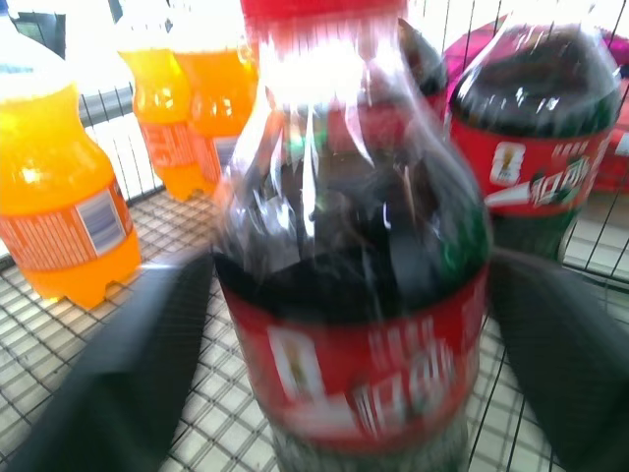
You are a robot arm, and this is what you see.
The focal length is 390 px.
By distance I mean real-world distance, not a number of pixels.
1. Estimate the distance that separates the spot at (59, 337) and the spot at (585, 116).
Roughly 256 mm.
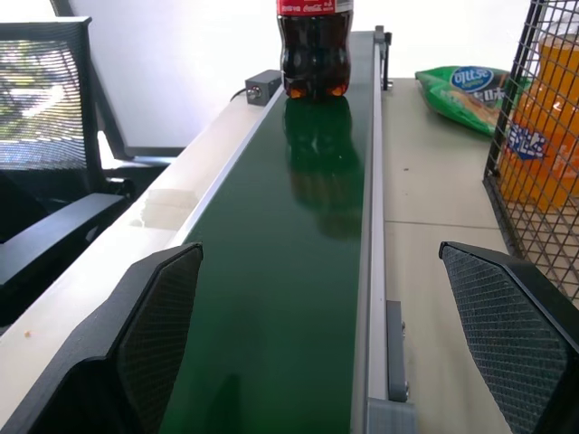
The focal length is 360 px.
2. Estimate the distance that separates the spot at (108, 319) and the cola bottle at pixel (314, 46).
Roughly 270 mm.
